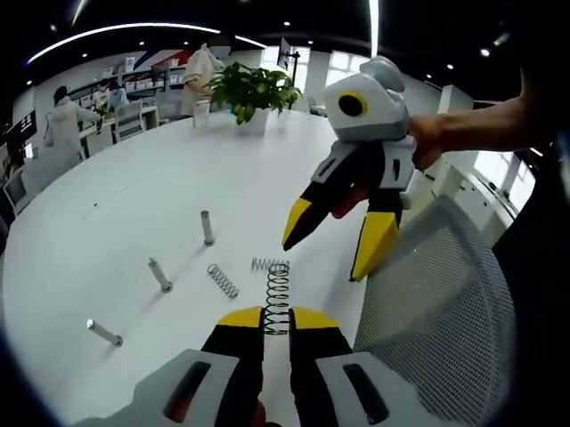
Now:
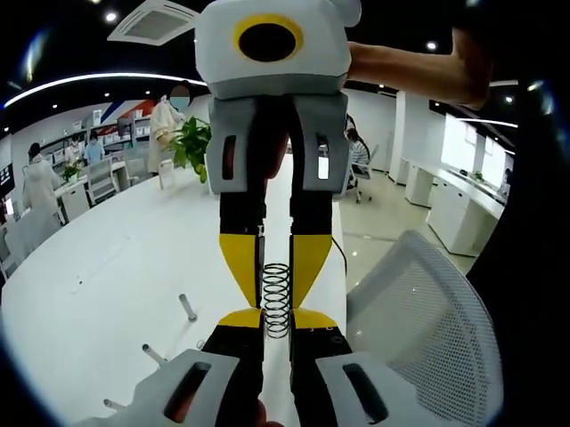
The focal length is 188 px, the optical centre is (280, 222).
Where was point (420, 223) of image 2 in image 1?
hidden
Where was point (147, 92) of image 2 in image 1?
[185, 43]
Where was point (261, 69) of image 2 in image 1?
moved
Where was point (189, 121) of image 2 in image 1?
[232, 65]
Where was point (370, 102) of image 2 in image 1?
[415, 89]
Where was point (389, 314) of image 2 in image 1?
[412, 275]
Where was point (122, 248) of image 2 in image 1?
[146, 174]
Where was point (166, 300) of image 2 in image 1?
[184, 221]
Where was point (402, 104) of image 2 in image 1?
[446, 97]
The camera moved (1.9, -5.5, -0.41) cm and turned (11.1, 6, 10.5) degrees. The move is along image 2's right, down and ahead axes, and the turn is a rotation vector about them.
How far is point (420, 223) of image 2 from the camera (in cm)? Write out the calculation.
Match in image 1: hidden, so can't triangulate
Estimated depth ≈ 230.0 cm
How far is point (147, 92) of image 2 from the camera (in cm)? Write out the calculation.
Match in image 1: (185, 43)
Lens distortion: too large to triangulate
Estimated depth ≈ 366.4 cm
